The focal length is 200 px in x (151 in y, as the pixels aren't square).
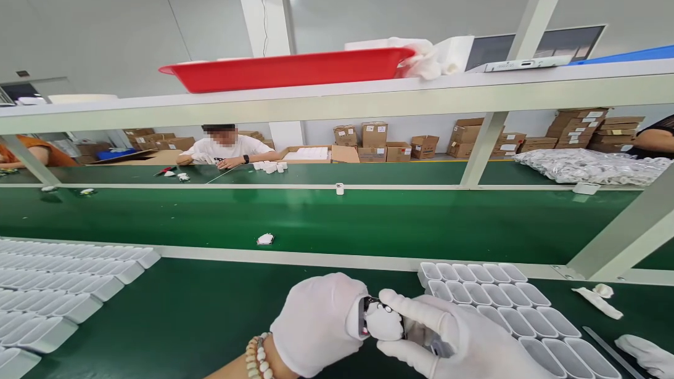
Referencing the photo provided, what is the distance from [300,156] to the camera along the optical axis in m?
1.524

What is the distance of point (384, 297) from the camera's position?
19.7 centimetres

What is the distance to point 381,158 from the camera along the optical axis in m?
3.371

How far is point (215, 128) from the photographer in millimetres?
1077

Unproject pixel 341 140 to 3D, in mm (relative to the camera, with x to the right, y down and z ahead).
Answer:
(61, -1064, 3115)

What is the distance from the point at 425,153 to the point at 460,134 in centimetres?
68.9

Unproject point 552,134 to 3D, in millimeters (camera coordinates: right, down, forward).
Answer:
(3874, -1327, 3763)

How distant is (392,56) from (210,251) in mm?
667

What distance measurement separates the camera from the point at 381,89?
25.4 cm

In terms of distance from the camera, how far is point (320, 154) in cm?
151.0

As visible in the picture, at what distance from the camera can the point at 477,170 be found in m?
0.752

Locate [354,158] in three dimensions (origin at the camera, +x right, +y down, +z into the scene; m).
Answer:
(0.121, -0.293, 1.383)

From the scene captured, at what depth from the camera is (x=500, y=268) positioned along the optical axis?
1.310 ft

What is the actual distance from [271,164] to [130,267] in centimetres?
77.8

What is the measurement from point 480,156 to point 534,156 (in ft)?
1.712

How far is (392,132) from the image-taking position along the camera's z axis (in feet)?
10.434
